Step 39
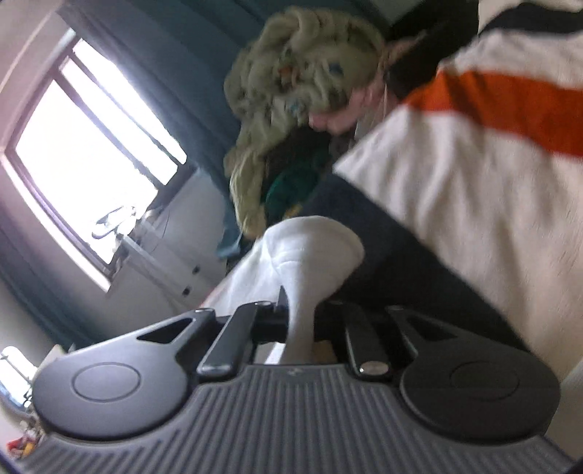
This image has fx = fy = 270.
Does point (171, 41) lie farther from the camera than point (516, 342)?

Yes.

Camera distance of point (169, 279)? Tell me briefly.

Estimated at 1.40m.

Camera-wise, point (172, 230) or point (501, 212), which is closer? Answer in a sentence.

I'd say point (501, 212).

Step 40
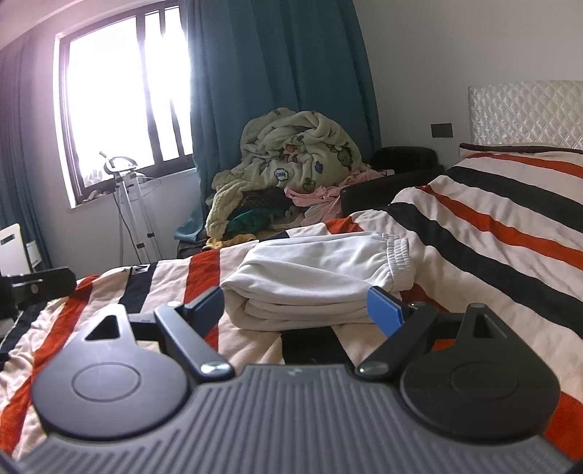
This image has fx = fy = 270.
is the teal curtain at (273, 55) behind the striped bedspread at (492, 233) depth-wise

Yes.

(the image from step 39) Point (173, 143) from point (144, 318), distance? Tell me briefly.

Approximately 1.14m.

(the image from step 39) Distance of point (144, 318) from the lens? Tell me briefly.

Somewhere near 1.53m.

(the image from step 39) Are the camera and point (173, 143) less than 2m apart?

Yes.

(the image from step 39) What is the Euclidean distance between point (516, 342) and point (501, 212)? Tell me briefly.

Around 0.09m.

